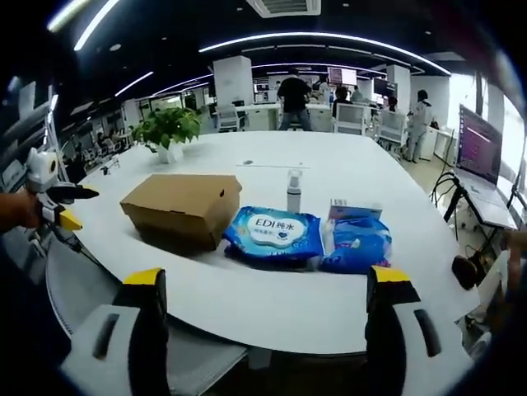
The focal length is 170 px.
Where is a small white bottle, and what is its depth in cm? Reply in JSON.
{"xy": [293, 185], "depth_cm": 33.6}
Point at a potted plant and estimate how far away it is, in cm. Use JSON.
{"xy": [167, 128], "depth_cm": 70.1}
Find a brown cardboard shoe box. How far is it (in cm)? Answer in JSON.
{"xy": [179, 214], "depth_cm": 29.5}
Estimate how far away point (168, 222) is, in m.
0.32
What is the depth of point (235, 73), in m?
4.62
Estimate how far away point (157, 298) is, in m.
0.07
